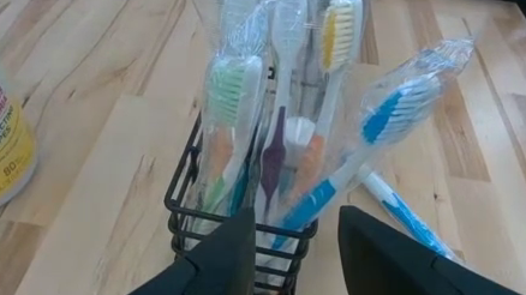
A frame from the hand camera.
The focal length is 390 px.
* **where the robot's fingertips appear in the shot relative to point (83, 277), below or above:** Above.
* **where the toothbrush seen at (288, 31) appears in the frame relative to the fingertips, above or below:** Above.
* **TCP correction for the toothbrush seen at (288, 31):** 0.1 cm left, then 4.8 cm up.
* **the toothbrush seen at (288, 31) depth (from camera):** 15.4 cm.
